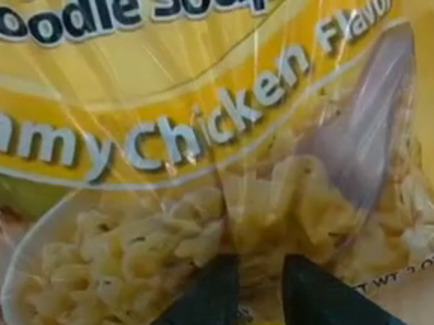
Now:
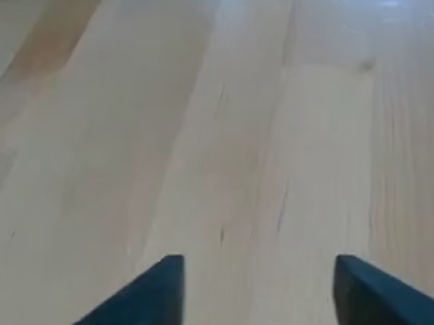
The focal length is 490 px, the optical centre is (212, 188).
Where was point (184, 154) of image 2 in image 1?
out of view
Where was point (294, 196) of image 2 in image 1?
hidden
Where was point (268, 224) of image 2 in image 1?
hidden
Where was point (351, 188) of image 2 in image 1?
hidden
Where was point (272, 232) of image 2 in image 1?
hidden
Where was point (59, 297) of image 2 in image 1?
out of view
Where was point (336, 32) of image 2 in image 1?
out of view
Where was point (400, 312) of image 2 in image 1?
on the gripper
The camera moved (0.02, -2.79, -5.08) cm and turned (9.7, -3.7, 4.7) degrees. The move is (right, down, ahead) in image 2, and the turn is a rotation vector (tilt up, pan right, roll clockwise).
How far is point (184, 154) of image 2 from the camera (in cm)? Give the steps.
Match in image 1: out of view, so can't triangulate
Depth ≈ 24.3 cm
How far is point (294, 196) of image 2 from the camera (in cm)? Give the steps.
Match in image 1: hidden, so can't triangulate
Depth ≈ 21.2 cm
